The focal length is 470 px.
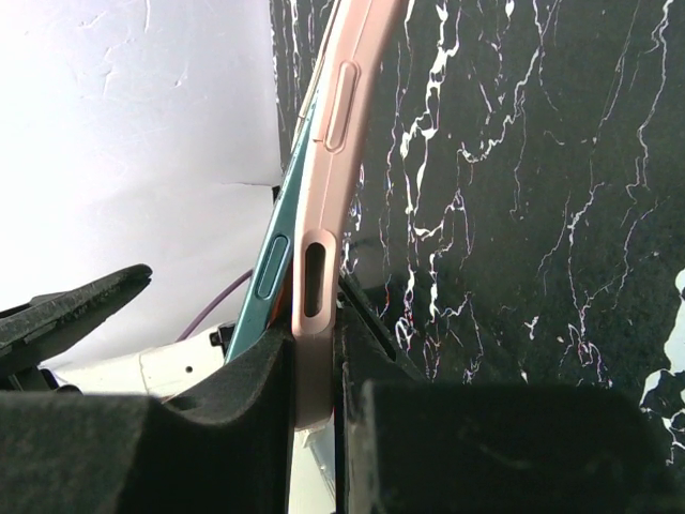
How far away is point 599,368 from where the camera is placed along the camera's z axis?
0.217 m

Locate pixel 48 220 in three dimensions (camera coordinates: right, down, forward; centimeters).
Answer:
(-40.1, -5.0, 62.7)

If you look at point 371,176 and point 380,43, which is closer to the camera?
point 380,43

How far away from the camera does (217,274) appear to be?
775 millimetres

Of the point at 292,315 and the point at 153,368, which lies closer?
the point at 292,315

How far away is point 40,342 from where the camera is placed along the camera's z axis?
0.142m

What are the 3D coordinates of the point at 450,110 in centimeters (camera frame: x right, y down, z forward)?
(6.6, -8.9, 28.3)

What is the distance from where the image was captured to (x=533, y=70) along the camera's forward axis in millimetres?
217

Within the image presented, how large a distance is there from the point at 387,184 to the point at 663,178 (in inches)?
8.99

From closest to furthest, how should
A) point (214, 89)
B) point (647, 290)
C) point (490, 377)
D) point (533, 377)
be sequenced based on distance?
point (647, 290) < point (533, 377) < point (490, 377) < point (214, 89)

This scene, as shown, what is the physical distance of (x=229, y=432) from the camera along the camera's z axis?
0.051 meters

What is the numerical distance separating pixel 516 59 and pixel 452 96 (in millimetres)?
57

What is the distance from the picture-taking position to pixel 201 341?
47.0 cm

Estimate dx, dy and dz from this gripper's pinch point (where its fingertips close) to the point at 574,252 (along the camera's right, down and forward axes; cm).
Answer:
(11.7, -2.1, 6.9)

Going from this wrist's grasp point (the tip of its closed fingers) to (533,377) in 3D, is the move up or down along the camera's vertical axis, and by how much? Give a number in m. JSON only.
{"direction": "down", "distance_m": 0.050}

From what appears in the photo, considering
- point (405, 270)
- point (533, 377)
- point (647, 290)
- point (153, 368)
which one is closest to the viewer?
point (647, 290)

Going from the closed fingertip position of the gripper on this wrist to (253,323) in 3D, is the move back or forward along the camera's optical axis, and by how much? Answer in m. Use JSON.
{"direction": "back", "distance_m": 0.029}

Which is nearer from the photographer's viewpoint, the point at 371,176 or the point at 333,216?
the point at 333,216

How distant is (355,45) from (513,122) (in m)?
0.164

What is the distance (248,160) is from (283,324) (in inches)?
24.13

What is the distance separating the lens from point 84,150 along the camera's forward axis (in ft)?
1.978

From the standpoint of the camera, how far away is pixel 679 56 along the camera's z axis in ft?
0.518

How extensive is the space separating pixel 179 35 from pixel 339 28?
577 mm

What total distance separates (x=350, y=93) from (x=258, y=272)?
49 mm

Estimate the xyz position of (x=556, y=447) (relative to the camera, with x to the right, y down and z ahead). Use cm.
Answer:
(1.5, 1.3, 3.1)

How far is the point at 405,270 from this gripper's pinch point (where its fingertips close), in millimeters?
246

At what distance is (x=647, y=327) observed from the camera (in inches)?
7.48
